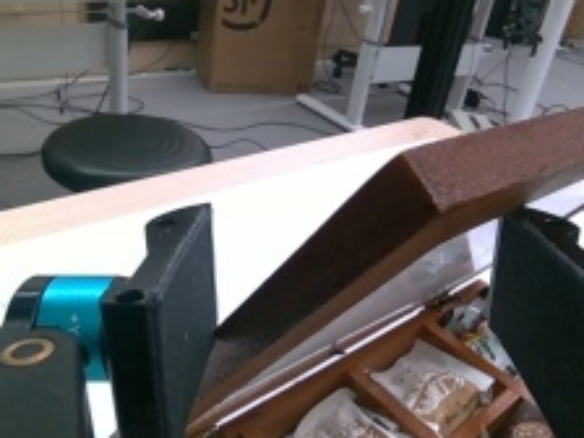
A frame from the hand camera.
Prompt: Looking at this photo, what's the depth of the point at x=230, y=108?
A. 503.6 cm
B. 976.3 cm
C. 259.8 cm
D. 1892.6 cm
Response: C.

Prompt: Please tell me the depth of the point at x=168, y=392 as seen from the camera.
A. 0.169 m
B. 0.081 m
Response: B.

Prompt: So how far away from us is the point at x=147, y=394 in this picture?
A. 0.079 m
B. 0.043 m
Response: A.

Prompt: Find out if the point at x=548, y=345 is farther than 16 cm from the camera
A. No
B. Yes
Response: A.

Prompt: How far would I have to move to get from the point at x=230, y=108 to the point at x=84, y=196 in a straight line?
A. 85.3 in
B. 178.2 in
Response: A.

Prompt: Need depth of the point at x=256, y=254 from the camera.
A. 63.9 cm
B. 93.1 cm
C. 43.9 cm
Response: C.

